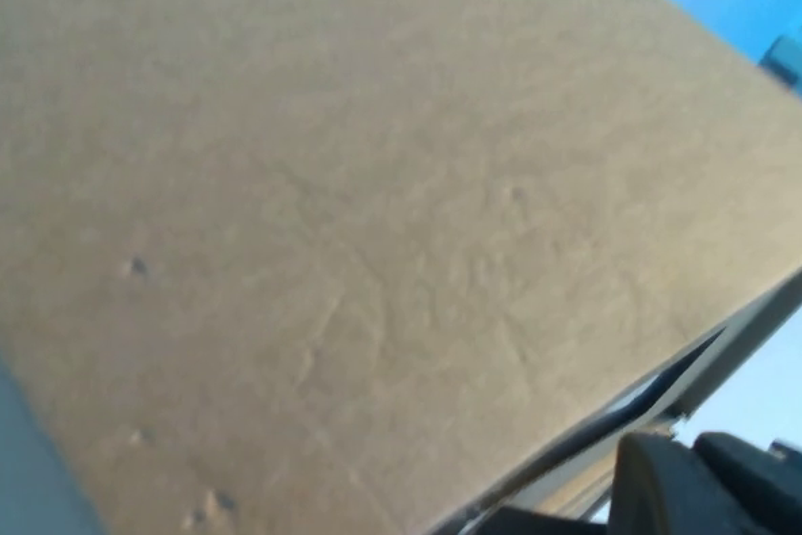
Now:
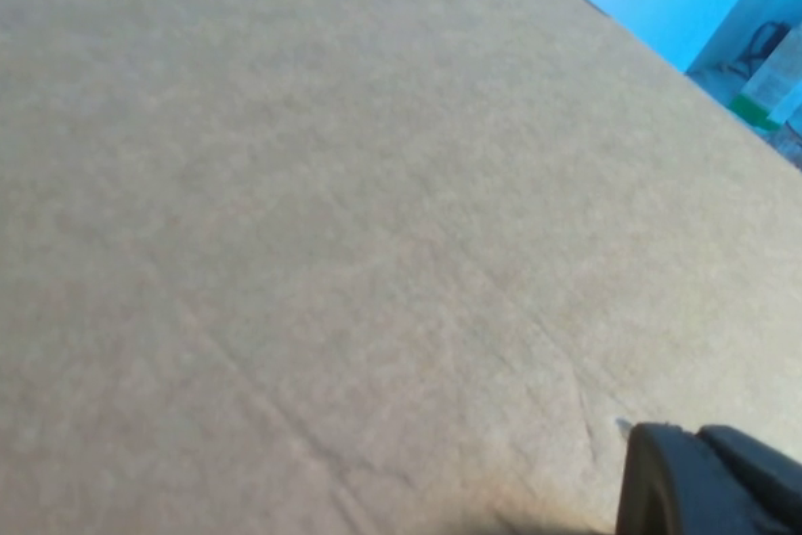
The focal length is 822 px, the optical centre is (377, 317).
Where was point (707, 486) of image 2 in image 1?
on the gripper
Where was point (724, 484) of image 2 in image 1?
on the gripper
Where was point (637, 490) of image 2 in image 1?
on the gripper
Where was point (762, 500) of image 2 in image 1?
on the gripper
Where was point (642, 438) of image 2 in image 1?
on the gripper
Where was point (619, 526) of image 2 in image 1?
on the gripper
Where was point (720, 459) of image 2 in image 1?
on the gripper
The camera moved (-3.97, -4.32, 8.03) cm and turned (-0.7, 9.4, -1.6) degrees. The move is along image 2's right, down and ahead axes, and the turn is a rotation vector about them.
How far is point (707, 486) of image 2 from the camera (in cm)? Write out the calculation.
In image 1: it moves with the camera, so can't triangulate
Depth ≈ 9.0 cm
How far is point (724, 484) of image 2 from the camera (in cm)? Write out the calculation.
In image 1: it moves with the camera, so can't triangulate
Depth ≈ 9.2 cm
